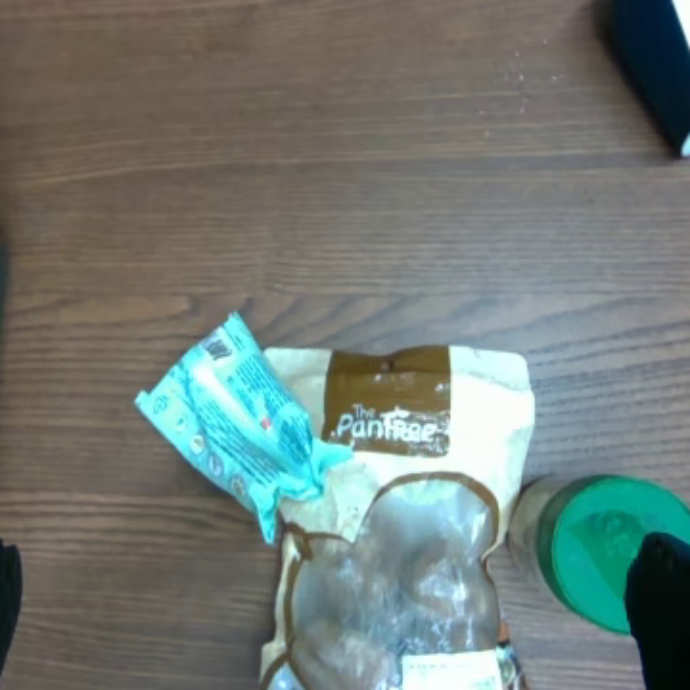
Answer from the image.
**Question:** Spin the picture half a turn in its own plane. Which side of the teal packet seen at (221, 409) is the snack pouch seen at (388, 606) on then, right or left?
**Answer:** left

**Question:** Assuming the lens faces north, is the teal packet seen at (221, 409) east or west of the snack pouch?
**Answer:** west

